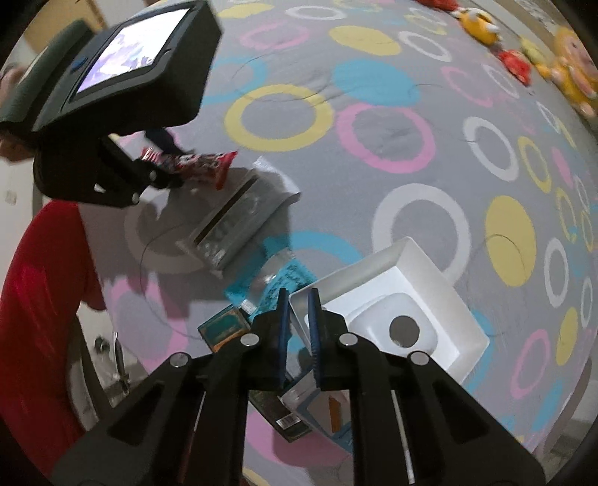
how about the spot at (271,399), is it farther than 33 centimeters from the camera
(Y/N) N.
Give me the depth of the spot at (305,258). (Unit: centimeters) Around 17.9 centimeters.
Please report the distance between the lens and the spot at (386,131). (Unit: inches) Around 8.1 inches.
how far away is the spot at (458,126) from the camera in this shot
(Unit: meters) Around 0.209 meters.
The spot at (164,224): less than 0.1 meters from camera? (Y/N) N.
